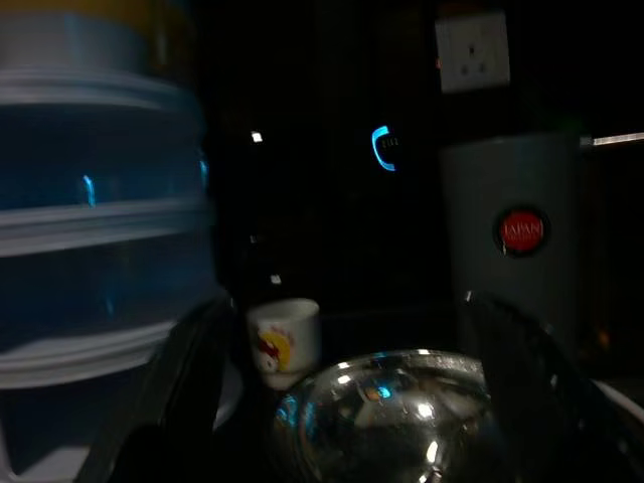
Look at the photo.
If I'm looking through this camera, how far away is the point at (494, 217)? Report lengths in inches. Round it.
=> ~15 in.
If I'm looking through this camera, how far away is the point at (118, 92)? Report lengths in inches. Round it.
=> ~12 in.
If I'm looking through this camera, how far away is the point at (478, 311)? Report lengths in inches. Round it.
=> ~4 in.
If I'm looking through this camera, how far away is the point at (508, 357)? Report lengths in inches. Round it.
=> ~3 in.
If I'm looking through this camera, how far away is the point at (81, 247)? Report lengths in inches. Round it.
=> ~13 in.
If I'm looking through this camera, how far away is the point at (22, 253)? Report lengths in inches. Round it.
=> ~11 in.
